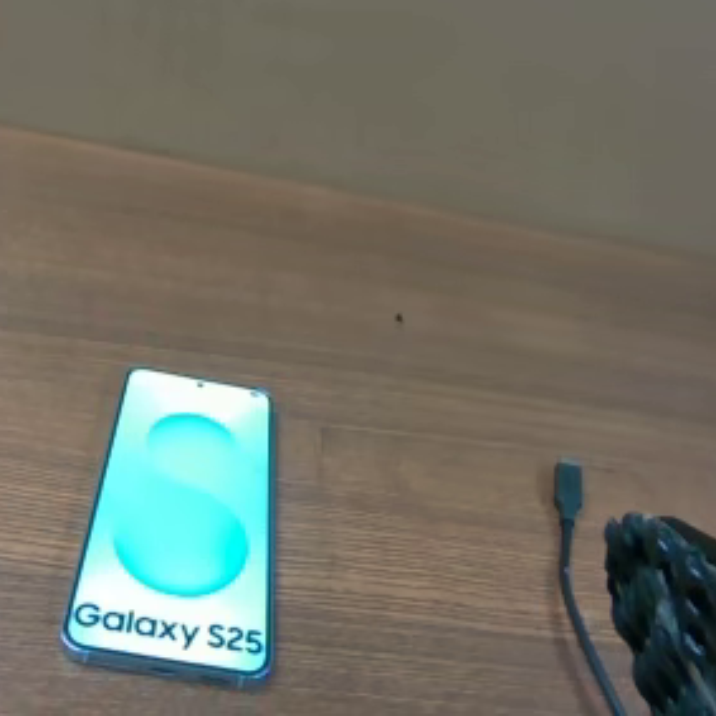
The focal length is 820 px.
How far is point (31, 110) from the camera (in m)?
0.604
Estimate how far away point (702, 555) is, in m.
0.084
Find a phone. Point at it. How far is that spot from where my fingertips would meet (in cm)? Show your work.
Where the fingertips would meet: at (243, 552), depth ≈ 9.5 cm
Phone: at (168, 613), depth ≈ 27.6 cm
Ahead = object depth − fingertip depth = 27.6 − 9.5 = 18.1 cm
Right of the fingertips ≈ -2.7 cm
Down from the fingertips ≈ 8.5 cm
Total distance = √(ahead² + right² + down²) = √(18.1² + (-2.7)² + 8.5²) = 20.2 cm
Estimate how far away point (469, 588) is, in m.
0.322
